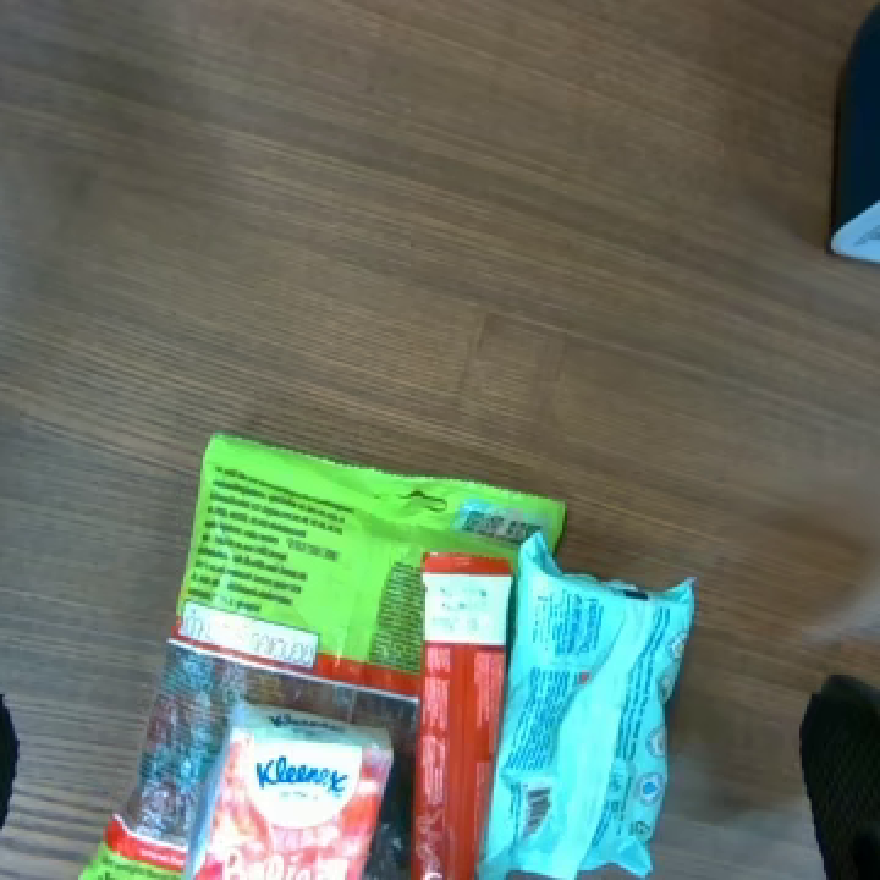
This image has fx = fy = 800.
- distance, fingertips to the green packet at [316, 526]: 0.194 m.
- lateral correction for the pale teal plastic packet at [597, 631]: Right: 0.068 m.
- the pale teal plastic packet at [597, 631] depth (from camera): 0.289 m.
